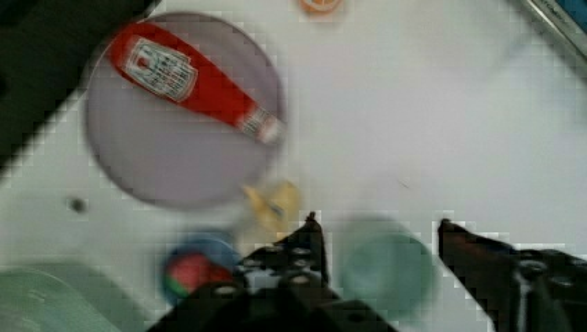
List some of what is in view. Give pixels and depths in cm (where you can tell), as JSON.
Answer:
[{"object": "teal cup", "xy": [384, 266], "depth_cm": 51.5}, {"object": "strainer", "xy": [42, 296]}]

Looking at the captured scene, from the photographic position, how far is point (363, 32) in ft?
1.744

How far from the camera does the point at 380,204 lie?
1.712 feet

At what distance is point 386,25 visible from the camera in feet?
1.746

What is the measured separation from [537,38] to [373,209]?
0.295 m

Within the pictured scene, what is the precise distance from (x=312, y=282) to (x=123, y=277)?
475mm

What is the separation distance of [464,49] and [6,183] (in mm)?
590

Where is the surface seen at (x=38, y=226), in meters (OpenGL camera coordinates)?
(-0.319, -0.079, -0.522)

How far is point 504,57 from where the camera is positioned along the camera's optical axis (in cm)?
52.9

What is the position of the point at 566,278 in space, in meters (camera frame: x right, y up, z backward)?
(0.071, -0.031, -0.114)

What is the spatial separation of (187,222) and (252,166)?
0.104 m

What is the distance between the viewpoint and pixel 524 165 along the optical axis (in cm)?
52.3

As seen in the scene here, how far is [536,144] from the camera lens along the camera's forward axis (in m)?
0.524

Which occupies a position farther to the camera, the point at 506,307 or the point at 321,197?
the point at 321,197

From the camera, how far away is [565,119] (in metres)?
0.525

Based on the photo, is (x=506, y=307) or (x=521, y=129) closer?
(x=506, y=307)

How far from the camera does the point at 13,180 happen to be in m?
0.527
